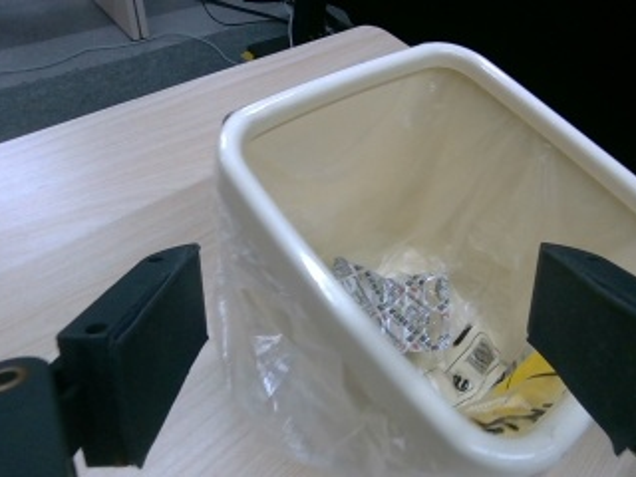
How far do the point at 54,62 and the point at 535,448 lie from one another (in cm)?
177.1

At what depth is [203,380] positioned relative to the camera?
10.13 inches

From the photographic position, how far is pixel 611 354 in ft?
0.232

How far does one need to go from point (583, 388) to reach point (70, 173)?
14.37 inches

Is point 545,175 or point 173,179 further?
point 173,179

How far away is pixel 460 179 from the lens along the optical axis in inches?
10.54

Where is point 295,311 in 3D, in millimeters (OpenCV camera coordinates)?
(-8, 26, 155)

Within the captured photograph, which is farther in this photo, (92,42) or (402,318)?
(92,42)

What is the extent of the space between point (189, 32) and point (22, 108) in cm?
67.6

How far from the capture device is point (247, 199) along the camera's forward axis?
5.86 inches

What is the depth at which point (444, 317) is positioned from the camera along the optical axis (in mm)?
271

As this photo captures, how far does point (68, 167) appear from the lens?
34.3 cm

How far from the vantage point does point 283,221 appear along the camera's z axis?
14.4 centimetres

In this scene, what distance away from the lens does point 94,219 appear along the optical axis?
31.6 centimetres

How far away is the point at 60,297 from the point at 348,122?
0.211m

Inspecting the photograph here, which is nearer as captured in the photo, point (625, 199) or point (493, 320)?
point (625, 199)

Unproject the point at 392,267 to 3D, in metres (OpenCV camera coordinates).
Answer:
(0.056, 0.022, 0.322)
